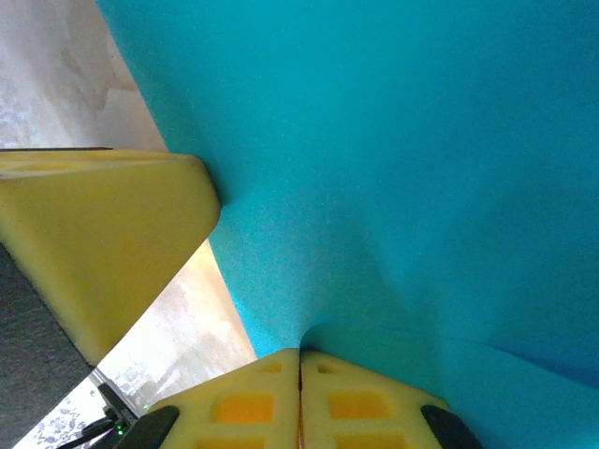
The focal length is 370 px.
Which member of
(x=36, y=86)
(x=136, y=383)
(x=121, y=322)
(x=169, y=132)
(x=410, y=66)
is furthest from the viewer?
(x=136, y=383)

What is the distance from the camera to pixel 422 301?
60 millimetres

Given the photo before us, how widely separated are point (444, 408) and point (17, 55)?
0.191 m

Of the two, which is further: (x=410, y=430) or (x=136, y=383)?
(x=136, y=383)

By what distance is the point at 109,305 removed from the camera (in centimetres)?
6.4

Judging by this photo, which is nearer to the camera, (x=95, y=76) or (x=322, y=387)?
(x=322, y=387)

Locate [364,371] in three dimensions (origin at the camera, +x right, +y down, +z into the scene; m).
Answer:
(0.013, 0.030, 0.076)

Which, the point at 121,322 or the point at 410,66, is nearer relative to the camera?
the point at 410,66

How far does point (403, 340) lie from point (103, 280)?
0.054 metres

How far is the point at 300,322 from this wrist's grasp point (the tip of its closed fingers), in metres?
0.014

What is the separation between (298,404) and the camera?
0.065 meters

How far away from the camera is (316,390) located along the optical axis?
0.226ft

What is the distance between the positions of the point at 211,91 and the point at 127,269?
3.8 centimetres

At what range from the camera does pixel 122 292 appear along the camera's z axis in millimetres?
66

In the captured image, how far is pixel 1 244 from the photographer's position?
0.056 meters

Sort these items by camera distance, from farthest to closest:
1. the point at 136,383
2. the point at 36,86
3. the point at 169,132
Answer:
1. the point at 136,383
2. the point at 36,86
3. the point at 169,132

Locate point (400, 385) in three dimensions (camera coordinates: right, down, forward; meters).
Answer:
(0.019, 0.030, 0.070)

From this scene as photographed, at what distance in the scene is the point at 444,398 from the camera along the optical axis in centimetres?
6.6

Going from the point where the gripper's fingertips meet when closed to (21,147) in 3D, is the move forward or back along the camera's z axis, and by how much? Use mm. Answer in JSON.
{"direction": "forward", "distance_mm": 123}

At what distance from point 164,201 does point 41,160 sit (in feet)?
0.097

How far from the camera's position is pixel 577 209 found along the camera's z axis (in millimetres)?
40

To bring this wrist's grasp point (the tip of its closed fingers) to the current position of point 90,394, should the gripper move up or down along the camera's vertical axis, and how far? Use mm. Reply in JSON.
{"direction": "down", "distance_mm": 268}

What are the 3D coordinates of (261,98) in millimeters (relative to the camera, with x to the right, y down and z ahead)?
(-7, -23, 65)

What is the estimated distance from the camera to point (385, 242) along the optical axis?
0.060 m

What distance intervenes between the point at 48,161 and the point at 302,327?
0.066 meters

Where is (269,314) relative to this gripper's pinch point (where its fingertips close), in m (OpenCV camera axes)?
(-0.009, -0.013, 0.003)
